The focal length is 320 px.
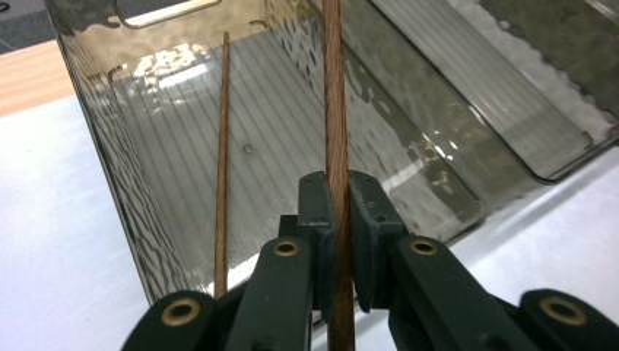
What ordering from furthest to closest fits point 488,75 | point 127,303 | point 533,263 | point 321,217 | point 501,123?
point 488,75, point 501,123, point 533,263, point 127,303, point 321,217

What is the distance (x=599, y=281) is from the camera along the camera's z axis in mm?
220

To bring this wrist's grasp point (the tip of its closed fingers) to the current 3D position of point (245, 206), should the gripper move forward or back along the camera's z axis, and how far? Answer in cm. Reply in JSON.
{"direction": "forward", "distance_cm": 11.0}

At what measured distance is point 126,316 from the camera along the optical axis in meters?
0.19

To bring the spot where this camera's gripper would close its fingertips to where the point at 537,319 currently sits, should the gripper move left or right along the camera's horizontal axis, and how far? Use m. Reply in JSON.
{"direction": "right", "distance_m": 0.029}

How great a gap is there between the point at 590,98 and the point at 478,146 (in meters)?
0.15

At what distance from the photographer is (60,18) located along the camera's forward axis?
20.7cm

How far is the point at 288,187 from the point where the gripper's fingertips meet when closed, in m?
0.12

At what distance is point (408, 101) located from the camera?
228mm

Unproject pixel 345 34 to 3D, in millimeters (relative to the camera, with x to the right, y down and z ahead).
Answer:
(29, -116, 259)

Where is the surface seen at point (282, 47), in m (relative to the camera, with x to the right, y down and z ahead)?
(-0.025, -0.118, 0.290)

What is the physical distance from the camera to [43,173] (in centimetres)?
22.7

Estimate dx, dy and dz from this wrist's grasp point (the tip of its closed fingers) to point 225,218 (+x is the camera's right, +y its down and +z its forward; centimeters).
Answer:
(-6.7, 2.2, 10.4)

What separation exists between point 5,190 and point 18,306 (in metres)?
0.08

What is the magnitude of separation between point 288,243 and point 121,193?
4.53 inches

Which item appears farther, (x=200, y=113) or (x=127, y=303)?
(x=200, y=113)

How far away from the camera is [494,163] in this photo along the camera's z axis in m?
0.18

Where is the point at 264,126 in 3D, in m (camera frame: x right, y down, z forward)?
(-0.036, -0.039, 0.254)

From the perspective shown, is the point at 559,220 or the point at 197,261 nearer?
the point at 197,261

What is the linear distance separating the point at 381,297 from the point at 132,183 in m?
0.16

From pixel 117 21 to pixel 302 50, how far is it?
0.14 metres

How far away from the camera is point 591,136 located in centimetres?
26.6

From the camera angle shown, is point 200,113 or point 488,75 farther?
point 488,75

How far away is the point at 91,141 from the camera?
0.24m

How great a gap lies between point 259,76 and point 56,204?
0.586ft

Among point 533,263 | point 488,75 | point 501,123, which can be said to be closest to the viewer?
point 533,263

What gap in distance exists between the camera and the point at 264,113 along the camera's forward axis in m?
0.26
